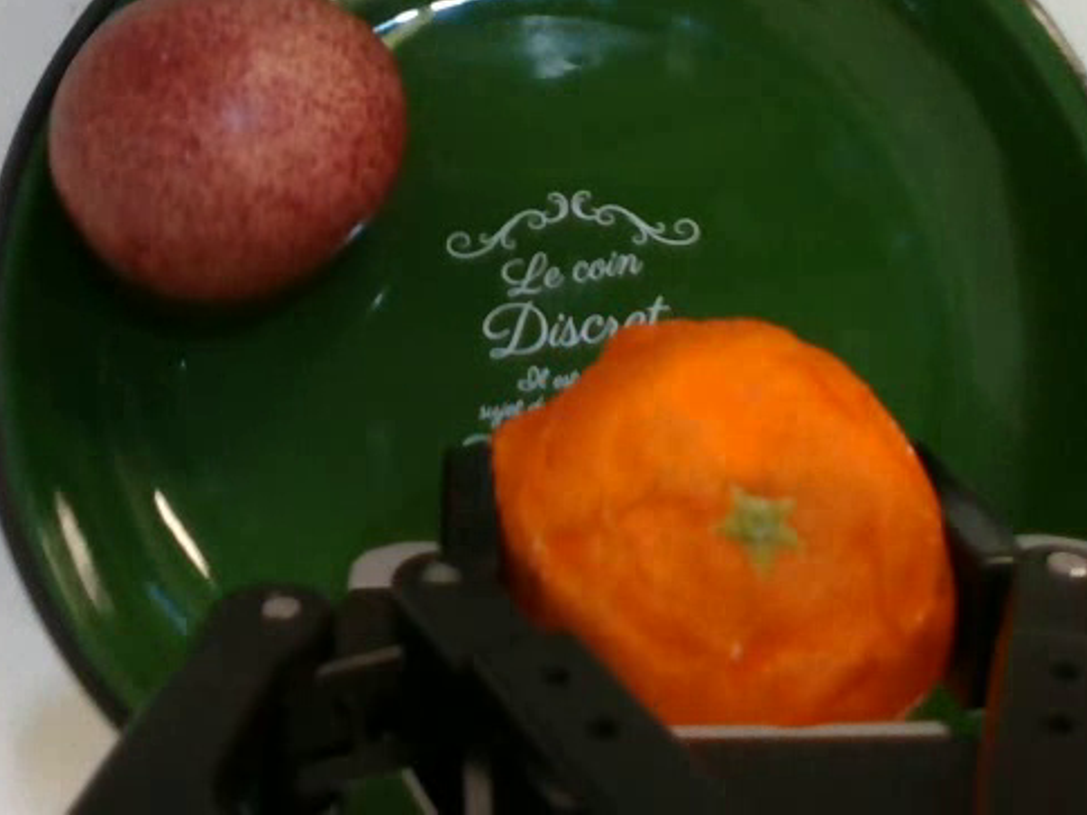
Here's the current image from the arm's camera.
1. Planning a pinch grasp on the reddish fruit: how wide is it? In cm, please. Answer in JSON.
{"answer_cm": 6}
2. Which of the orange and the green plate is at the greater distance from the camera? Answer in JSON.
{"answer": "green plate"}
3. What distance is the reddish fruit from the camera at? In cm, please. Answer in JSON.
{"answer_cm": 23}
